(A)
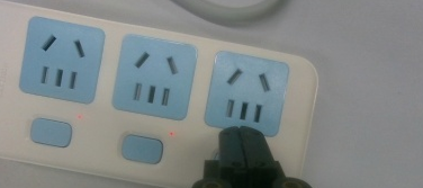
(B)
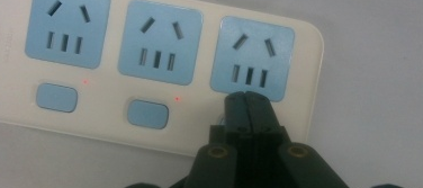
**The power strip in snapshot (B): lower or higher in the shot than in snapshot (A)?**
Higher.

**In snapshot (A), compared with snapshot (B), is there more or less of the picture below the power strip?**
Less.

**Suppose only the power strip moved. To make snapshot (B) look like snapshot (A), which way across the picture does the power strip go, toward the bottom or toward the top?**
Toward the bottom.

